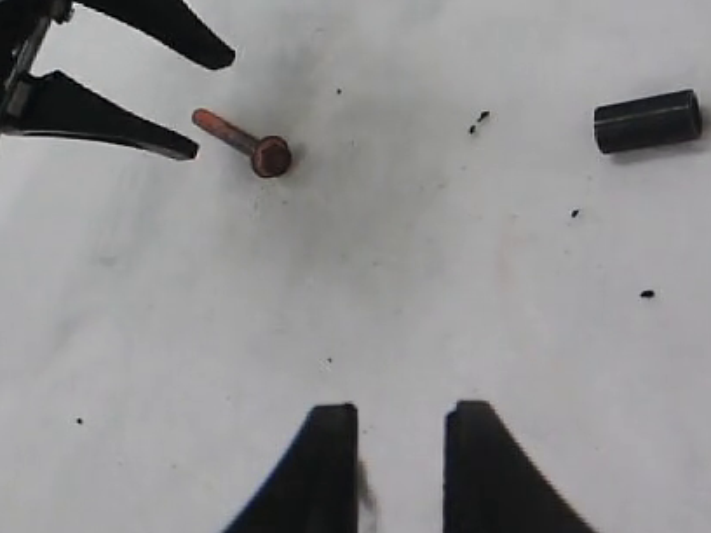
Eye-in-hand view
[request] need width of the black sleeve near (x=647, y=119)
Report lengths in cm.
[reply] roughly 1.8 centimeters
